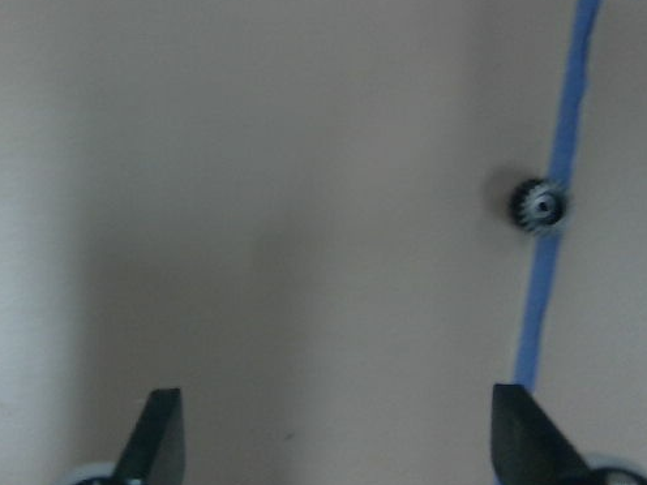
(1) Follow the gripper's pointing line: does it get within 4 centimetres of the bearing gear?
[A] No
[B] Yes
Solution: A
(2) Going 20 centimetres along the direction the fingers point: short of the bearing gear still?
[A] Yes
[B] No
Solution: B
